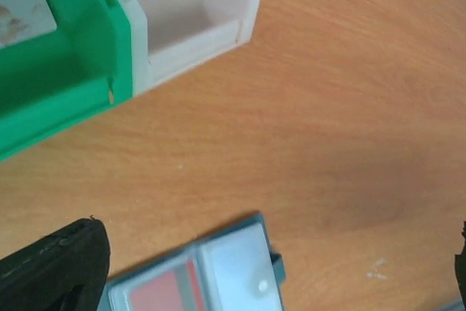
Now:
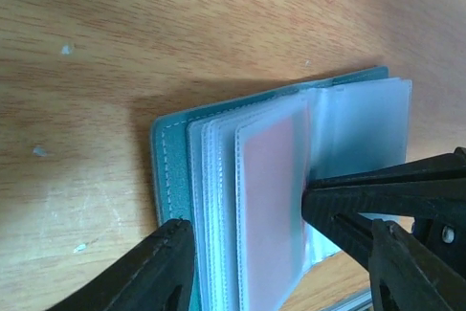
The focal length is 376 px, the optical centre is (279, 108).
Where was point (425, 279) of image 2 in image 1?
on the gripper
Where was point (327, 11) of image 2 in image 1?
[204, 203]
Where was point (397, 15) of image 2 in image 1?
[267, 182]
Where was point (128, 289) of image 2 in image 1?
on the gripper
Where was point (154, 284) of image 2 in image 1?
on the gripper
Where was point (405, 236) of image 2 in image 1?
on the gripper
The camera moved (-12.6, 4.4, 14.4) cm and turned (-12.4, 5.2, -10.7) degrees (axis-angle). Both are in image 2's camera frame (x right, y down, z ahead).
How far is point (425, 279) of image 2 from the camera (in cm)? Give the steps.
Match in image 1: it moves with the camera, so can't triangulate
Estimated depth ≈ 6.6 cm
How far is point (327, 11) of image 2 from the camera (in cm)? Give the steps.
Match in image 1: (204, 203)
Lens distortion: small
Without the rotation = (204, 203) rotated by (12.4, -5.2, 10.7) degrees = (161, 103)
Disparity in x = 161 - 327 = -166 px
Pixels from centre = 161 - 279 = -118 px
Depth = (focal length · move right - pixels from centre · move ahead) / disparity = (376 · (-12.6) - (-118) · 14.4) / (-166) = (-4737.6 - (-1699.2)) / (-166) = -3038.4 / (-166) = 18.3 cm
